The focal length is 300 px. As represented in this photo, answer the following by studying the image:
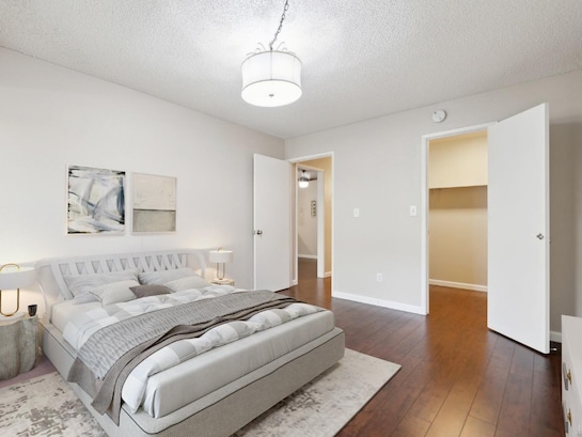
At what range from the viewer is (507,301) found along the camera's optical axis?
3312mm

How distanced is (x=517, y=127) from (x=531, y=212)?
2.83ft

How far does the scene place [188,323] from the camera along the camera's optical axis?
78.1 inches

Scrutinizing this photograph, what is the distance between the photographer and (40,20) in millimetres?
2201

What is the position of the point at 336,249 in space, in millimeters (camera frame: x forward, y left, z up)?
(4904, -715, -495)

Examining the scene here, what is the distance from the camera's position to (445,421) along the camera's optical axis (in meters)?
1.94

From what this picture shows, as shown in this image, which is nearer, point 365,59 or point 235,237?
point 365,59

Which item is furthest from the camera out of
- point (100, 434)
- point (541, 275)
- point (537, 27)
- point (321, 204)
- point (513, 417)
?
point (321, 204)

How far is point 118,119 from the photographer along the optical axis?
3.28 m

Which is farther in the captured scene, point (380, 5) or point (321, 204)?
point (321, 204)

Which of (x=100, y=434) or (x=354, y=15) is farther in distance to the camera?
(x=354, y=15)

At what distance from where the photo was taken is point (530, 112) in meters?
3.04

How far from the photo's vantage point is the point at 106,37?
243cm

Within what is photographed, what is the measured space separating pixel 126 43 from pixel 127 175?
1393 millimetres

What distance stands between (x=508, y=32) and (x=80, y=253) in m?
4.32

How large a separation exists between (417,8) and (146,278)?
3.29m

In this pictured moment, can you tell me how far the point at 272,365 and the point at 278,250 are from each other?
3.29 m

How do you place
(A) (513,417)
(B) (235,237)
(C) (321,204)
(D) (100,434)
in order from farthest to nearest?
(C) (321,204)
(B) (235,237)
(A) (513,417)
(D) (100,434)

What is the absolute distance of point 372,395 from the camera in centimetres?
217

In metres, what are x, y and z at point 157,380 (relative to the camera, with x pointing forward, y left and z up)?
(1.40, 0.64, -0.77)

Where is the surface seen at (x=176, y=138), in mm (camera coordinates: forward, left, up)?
(3881, 1510, 1050)

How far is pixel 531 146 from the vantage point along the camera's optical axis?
303 cm

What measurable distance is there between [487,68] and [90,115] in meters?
4.06
